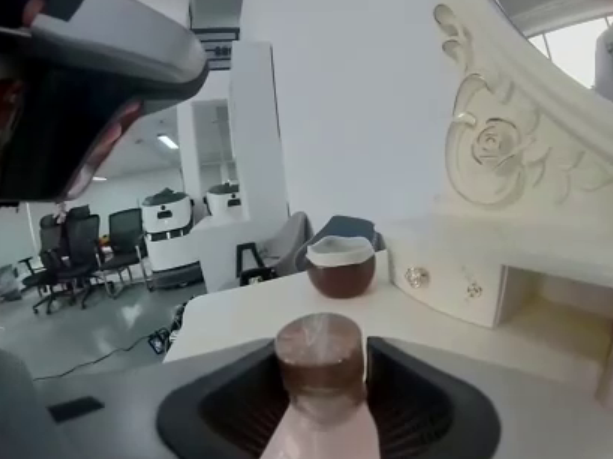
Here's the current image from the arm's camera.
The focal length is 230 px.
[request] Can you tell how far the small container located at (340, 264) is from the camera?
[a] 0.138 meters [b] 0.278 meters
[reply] [b]
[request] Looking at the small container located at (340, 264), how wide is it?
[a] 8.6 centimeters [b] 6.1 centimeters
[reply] [a]
